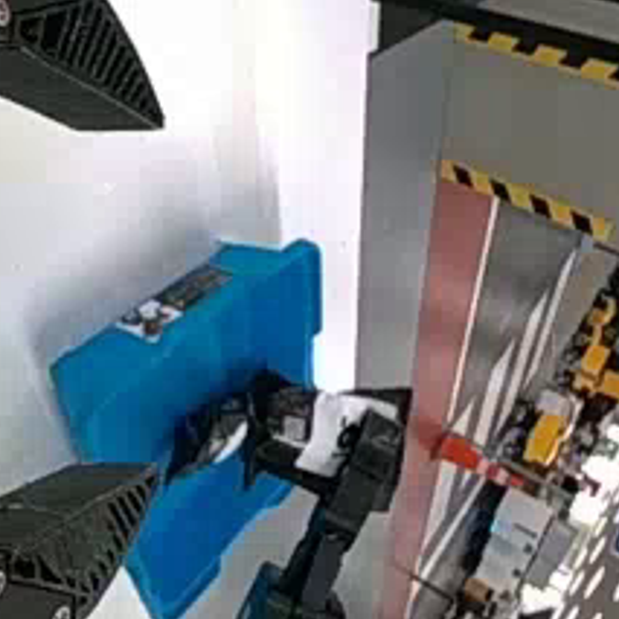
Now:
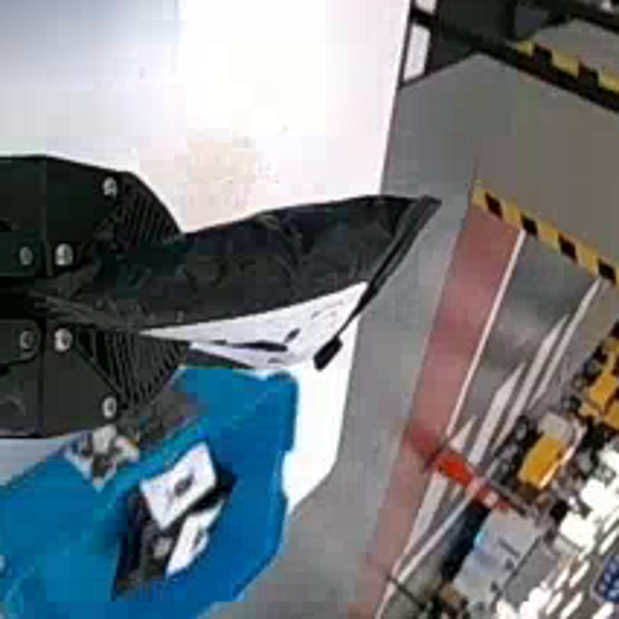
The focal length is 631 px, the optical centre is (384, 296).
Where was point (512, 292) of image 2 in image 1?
[490, 275]
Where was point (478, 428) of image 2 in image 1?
[478, 411]
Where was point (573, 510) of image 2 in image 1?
[582, 489]
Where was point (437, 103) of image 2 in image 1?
[394, 79]
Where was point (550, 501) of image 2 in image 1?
[558, 479]
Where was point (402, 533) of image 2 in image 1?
[419, 529]
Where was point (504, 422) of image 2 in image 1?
[502, 405]
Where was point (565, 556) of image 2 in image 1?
[581, 534]
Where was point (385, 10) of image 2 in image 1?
out of view
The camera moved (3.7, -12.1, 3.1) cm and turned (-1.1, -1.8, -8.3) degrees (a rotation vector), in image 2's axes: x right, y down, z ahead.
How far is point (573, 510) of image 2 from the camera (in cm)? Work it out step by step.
Match in image 1: (582, 489)
Lens distortion: small
With the camera's turn undone = (582, 489) rotated by (1.1, 1.8, 8.3) degrees = (573, 506)
Shift in y = 506 - 510 = -4 px, too small to triangulate
Depth ≈ 899.0 cm
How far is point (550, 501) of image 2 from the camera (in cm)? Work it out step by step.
Match in image 1: (558, 479)
Lens distortion: small
With the camera's turn undone = (558, 479) rotated by (1.1, 1.8, 8.3) degrees = (551, 492)
Shift in y = 492 - 501 = -9 px, too small to triangulate
Depth ≈ 904.8 cm
